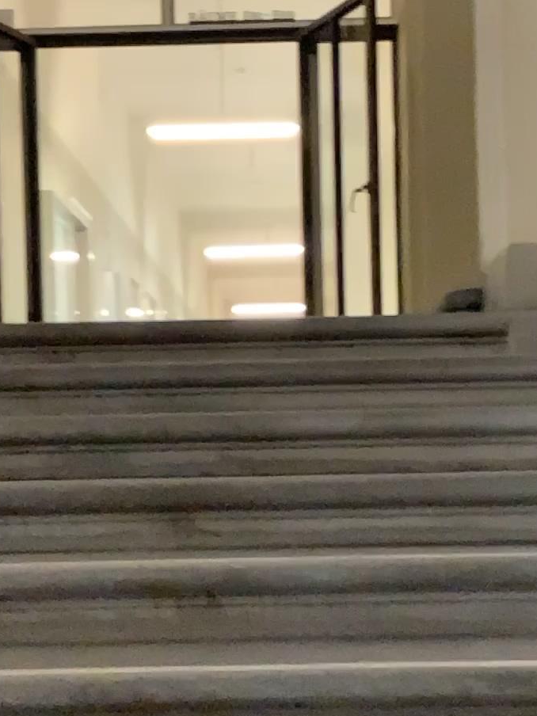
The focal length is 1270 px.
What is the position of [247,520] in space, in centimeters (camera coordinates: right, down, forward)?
(-4, 33, 257)

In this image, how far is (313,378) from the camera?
3268 mm

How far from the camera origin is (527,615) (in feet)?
7.30

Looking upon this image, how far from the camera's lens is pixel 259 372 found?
332cm

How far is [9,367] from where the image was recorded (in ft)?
11.1

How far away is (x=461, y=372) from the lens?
3.30 meters

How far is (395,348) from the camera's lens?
350cm

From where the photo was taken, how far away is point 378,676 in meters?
2.04

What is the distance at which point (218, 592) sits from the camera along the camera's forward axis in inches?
92.0

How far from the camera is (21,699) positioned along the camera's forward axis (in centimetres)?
203
